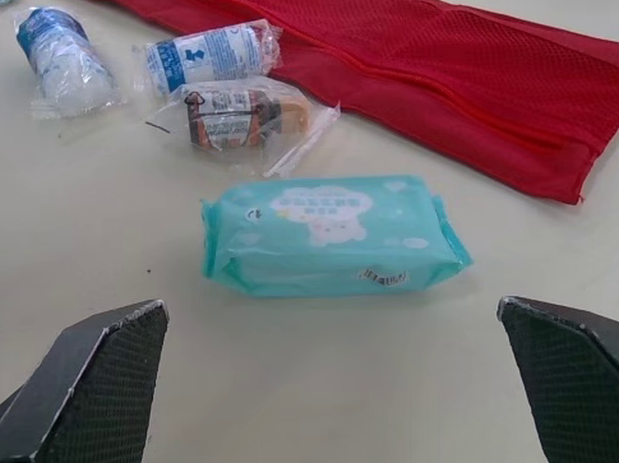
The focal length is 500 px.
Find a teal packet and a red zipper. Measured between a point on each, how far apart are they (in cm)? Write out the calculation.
Teal packet: at (354, 235), depth ≈ 19.1 cm
Red zipper: at (536, 139), depth ≈ 26.6 cm
Gap in the image plane ≈ 12.6 cm
Depth gap = 26.6 - 19.1 = 7.5 cm
Total distance = √(gap in the image plane² + depth gap²) = √(12.6² + 7.5²) = 14.7 cm
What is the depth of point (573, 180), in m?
0.249
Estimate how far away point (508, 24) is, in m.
0.342
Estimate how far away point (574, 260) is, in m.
0.221
